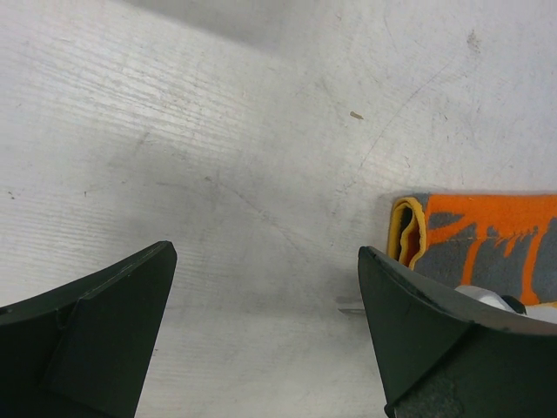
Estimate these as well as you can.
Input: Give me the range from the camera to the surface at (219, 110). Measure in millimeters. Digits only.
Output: 228
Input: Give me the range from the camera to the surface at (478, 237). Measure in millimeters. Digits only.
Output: 314
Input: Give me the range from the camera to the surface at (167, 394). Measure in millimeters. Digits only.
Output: 255
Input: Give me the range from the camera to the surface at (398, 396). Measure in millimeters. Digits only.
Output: 100
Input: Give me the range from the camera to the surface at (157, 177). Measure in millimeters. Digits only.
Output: 222
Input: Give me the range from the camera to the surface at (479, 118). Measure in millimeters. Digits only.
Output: 308
